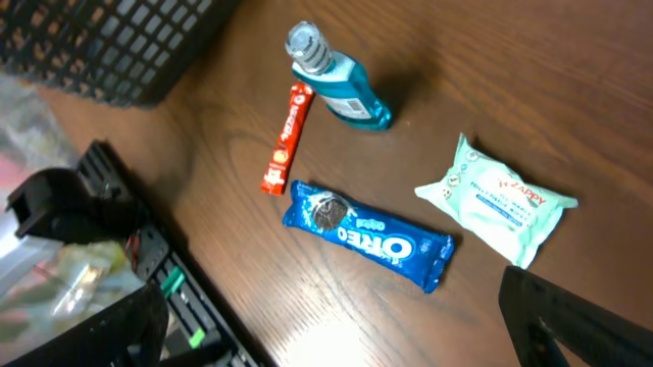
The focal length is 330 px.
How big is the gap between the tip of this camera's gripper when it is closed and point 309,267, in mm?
319

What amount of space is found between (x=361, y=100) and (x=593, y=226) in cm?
24.7

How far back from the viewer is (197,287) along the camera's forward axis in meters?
0.44

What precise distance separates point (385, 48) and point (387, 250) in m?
0.26

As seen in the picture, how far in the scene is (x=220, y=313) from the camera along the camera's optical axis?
1.397 feet

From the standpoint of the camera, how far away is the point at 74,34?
41.4 centimetres

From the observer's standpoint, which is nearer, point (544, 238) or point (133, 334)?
point (133, 334)

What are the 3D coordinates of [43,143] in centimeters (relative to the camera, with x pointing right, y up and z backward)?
(-59.6, 8.3, -69.7)

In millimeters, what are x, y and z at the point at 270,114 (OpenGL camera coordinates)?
(-76, 97, -476)

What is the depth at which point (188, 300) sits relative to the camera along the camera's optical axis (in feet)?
1.46

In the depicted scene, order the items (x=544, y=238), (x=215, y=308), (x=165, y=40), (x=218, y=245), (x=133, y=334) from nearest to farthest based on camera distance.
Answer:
(x=133, y=334), (x=544, y=238), (x=215, y=308), (x=218, y=245), (x=165, y=40)

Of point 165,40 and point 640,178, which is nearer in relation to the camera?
point 640,178

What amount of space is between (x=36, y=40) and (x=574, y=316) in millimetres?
548

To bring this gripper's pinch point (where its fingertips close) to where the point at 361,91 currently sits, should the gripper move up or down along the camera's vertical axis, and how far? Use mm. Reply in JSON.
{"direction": "up", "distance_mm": 120}

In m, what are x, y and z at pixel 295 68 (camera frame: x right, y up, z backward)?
(-0.026, 0.103, -0.300)

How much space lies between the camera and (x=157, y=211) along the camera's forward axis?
52.4cm

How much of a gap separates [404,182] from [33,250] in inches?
17.22

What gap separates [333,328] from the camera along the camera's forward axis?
1.242 feet

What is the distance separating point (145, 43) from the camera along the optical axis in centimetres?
48.4

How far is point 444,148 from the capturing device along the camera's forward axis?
0.37 meters

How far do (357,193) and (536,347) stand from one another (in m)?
0.32

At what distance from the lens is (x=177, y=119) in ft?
1.81

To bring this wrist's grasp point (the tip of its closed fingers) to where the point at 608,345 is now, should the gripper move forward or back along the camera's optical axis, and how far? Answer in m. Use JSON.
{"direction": "back", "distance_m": 0.035}

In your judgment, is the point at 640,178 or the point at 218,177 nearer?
the point at 640,178

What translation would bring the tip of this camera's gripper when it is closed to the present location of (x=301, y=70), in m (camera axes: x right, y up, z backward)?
(-0.019, 0.134, -0.200)

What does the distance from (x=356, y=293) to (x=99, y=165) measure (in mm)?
501

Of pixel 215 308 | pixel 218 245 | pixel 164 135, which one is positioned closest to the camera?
pixel 215 308
